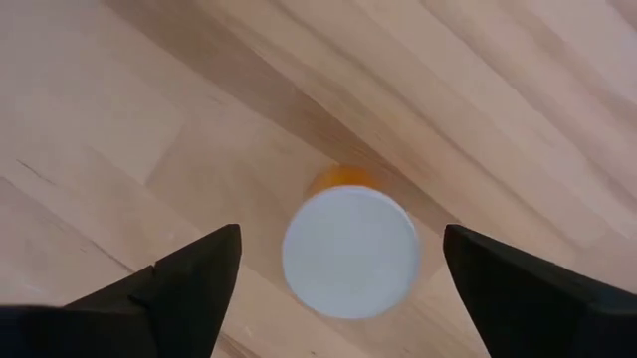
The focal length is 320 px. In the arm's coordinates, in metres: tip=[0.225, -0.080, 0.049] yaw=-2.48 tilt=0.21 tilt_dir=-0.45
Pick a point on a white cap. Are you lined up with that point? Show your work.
White cap: pixel (350, 243)
Spot straight below the gripper: (347, 235)
Gap right in the picture ≈ 0.001 m
Gap up in the picture ≈ -0.001 m
Picture right, in the arm's axes = (cos(yaw), sin(yaw)) = (cos(-2.48), sin(-2.48)) = (-0.789, -0.614)
Picture up, in the arm's axes = (-sin(yaw), cos(yaw)) = (0.614, -0.789)
Move = gap right × picture right + gap up × picture up = 0.001 × (-0.789, -0.614) + (-0.001) × (0.614, -0.789) = (-0.001, 0.000) m
Goal = tip + move = (0.225, -0.080) + (-0.001, 0.000) = (0.224, -0.080) m
Length of the move = √((-0.001)² + 0.000²) = 0.001 m
Lined up (within 0.02 m)? 0.001 < 0.02, so yes
